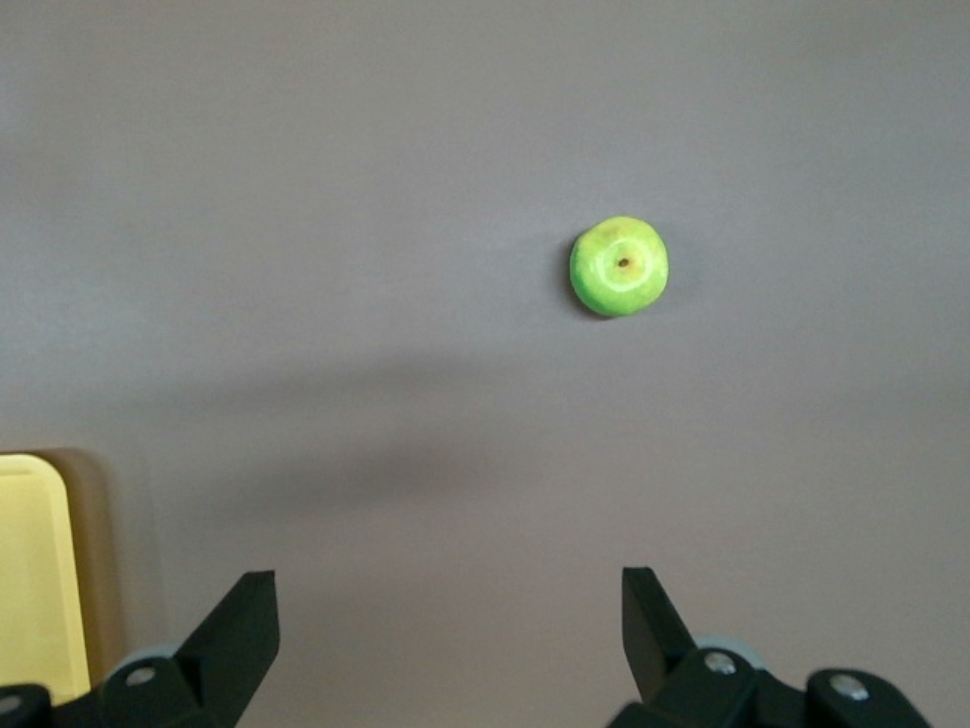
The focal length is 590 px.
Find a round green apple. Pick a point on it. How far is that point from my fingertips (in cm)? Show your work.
Where the fingertips would meet: at (449, 580), depth ~ 16.4 cm
Round green apple: at (617, 261), depth ~ 46.7 cm
Ahead = object depth - fingertip depth = 46.7 - 16.4 = 30.3 cm
Right of the fingertips ~ 11.3 cm
Down from the fingertips ~ -14.3 cm
Distance = sqrt(ahead**2 + right**2 + down**2) = sqrt(30.3**2 + 11.3**2 + (-14.3)**2) = 35.4 cm
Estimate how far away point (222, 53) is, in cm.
50.4
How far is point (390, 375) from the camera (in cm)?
53.4
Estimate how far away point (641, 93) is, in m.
0.512
